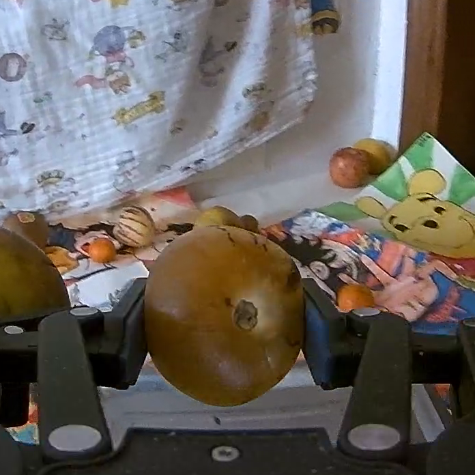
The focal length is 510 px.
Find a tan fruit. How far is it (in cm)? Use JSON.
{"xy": [225, 293], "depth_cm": 11.7}
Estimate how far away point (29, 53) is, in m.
0.558
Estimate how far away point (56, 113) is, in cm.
59.9
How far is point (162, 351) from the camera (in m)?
0.118
